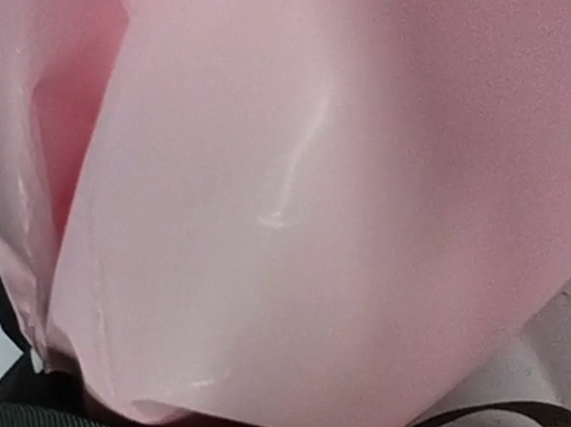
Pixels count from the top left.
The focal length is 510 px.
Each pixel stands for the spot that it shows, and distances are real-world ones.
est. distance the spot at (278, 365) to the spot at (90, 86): 0.068 m
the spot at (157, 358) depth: 0.061 m
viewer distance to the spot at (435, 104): 0.050 m
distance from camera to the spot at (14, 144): 0.094 m
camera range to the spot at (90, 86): 0.095 m
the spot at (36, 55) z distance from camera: 0.091 m
